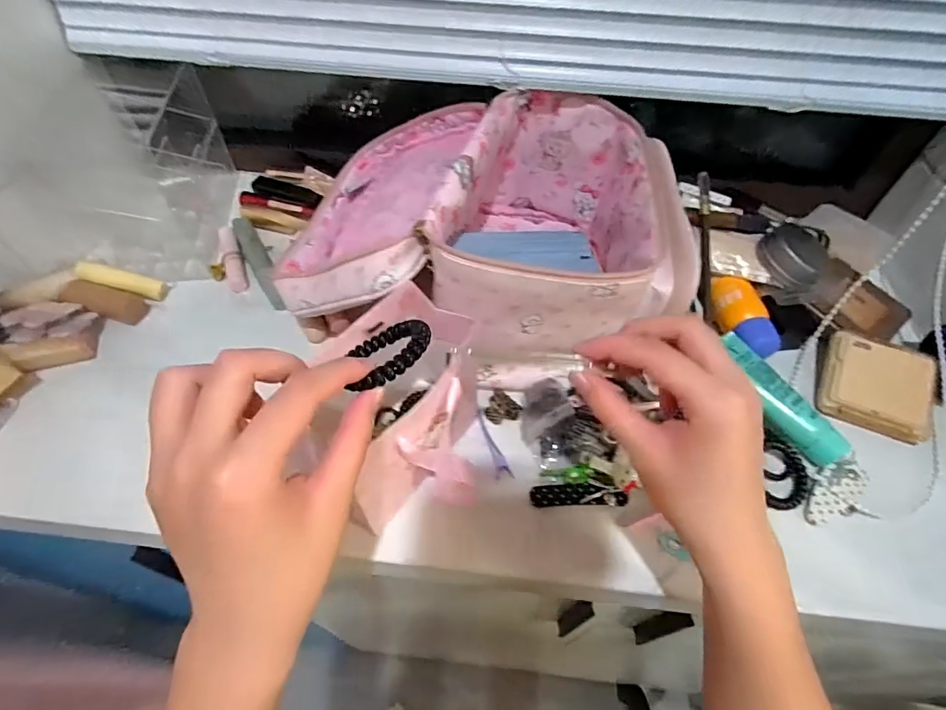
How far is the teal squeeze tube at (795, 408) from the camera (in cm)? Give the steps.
Edges: (721, 338), (850, 460)
Real span ≈ 14.2 cm
Span in pixels = √((850 - 721)² + (460 - 338)²) = 178 px
Focal length ≈ 480 px
Depth = focal length · real span / span in pixels = 480 · 14.2 / 178 = 38.3 cm
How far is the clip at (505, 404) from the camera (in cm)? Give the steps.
Edges: (488, 400), (518, 418)
Real span ≈ 2.9 cm
Span in pixels = √((518 - 488)² + (418 - 400)²) = 35 px
Depth = focal length · real span / span in pixels = 480 · 2.9 / 35 = 39.8 cm
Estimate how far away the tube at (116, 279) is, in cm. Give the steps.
Edges: (74, 265), (167, 293)
Real span ≈ 8.9 cm
Span in pixels = √((167 - 74)² + (293 - 265)²) = 97 px
Depth = focal length · real span / span in pixels = 480 · 8.9 / 97 = 44.0 cm
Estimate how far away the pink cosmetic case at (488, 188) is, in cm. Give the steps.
Edges: (276, 268), (700, 270)
Real span ≈ 37.6 cm
Span in pixels = √((700 - 276)² + (270 - 268)²) = 424 px
Depth = focal length · real span / span in pixels = 480 · 37.6 / 424 = 42.6 cm
